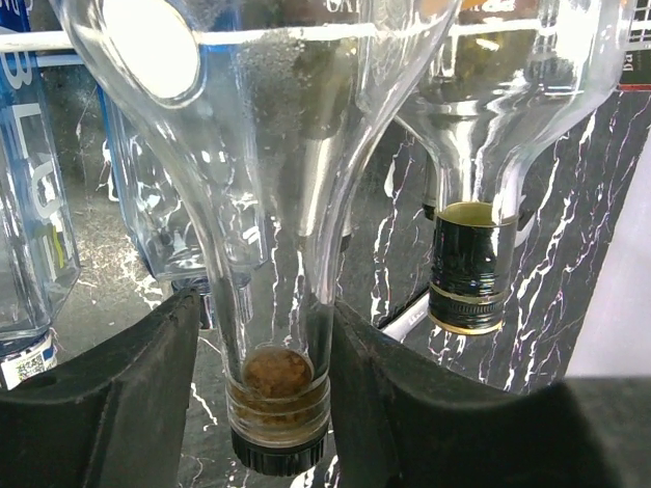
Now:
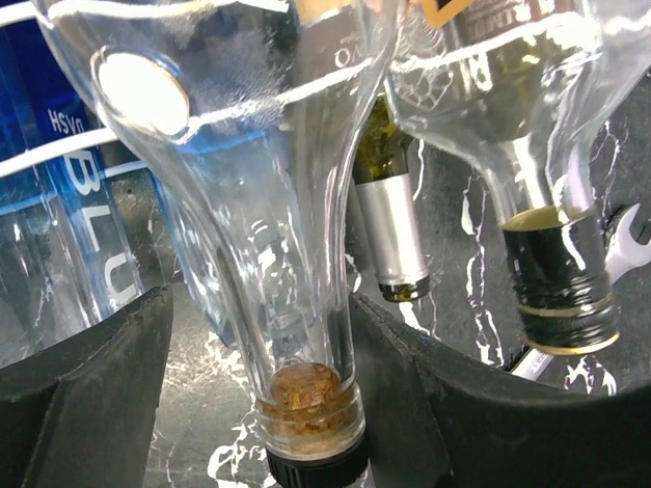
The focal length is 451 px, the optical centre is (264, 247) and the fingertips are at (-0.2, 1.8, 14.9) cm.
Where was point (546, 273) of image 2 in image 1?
[465, 265]
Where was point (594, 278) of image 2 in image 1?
[499, 276]
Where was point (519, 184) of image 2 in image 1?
[458, 173]
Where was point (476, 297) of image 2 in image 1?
[379, 254]
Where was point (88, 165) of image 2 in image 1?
[22, 56]
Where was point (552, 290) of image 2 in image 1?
[464, 279]
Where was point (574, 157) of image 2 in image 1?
[516, 170]
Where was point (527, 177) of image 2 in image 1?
[464, 168]
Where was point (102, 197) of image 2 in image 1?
[32, 93]
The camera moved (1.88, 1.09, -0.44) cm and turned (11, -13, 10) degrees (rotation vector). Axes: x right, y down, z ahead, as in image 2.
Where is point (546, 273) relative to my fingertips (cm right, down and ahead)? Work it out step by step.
In image 1: (465, 265)
Lens distortion: small
With the camera's turn undone = (465, 265) rotated by (-11, 13, -10) degrees = (618, 311)
Shift in x = 618 − 546 = 72 px
Pixels from centre = 618 − 264 = 354 px
Depth = (focal length × move right − pixels from centre × move ahead) ÷ shift = (451 × 1.88 − 354 × (-0.44)) ÷ 72 = (847.88 − (-155.76)) ÷ 72 = 1003.64 ÷ 72 = 13.9 cm
Right of the camera = (x − centre x) × depth ÷ focal length = (546 − 264) × 13.9 ÷ 451 = 8.7 cm
Down from the camera = (y − centre y) × depth ÷ focal length = (273 − 247) × 13.9 ÷ 451 = 0.8 cm
Offset = (right, down, depth) − fingertips = (8.7, 0.8, 13.9) − (-0.2, 1.8, 14.9) = (8.9, -1.0, -1.0) cm
Is that point where the fingertips would close? no
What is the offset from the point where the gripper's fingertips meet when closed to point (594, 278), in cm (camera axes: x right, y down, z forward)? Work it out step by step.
In image 1: (499, 276)
Lens distortion: small
With the camera's turn undone = (499, 276) rotated by (-11, 13, -10) degrees = (668, 317)
Shift in x = 668 − 594 = 74 px
Pixels from centre = 668 − 264 = 404 px
Depth = (focal length × move right − pixels from centre × move ahead) ÷ shift = (451 × 1.88 − 404 × (-0.44)) ÷ 74 = (847.88 − (-177.76)) ÷ 74 = 1025.64 ÷ 74 = 13.9 cm
Right of the camera ≈ 10.4 cm
Down from the camera ≈ 1.0 cm
Offset = (right, down, depth) − fingertips = (10.4, 1.0, 13.9) − (-0.2, 1.8, 14.9) = (10.6, -0.8, -1.0) cm
Is that point where the fingertips would close? no
